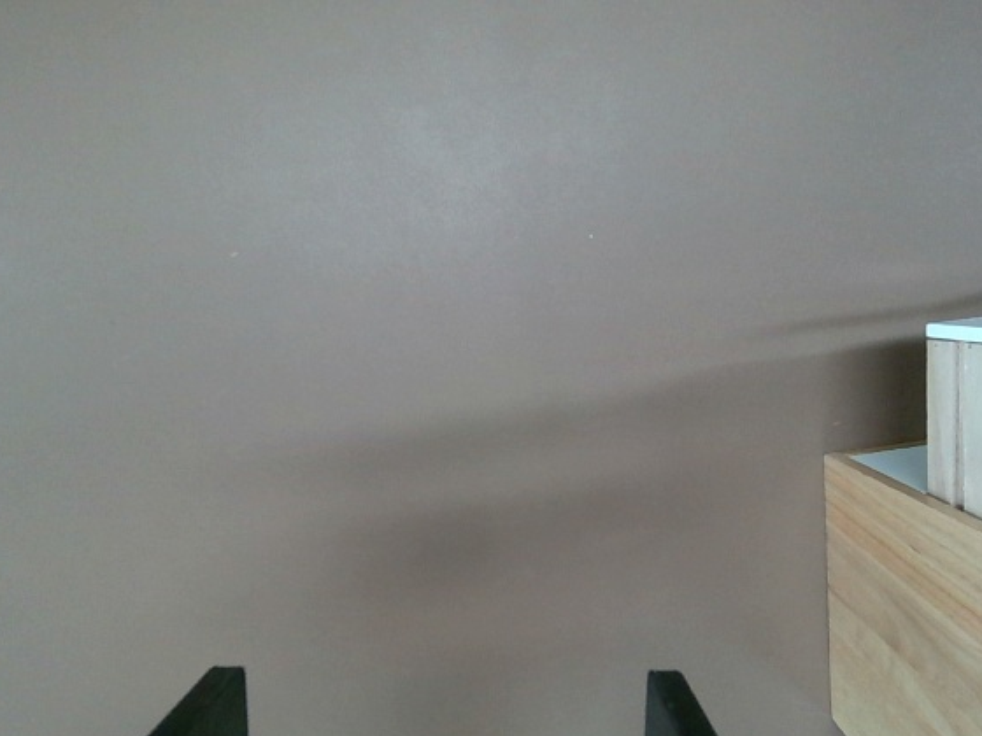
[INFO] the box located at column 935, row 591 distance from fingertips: 40 cm.
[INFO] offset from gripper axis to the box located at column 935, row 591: Right 30 cm and down 7 cm.
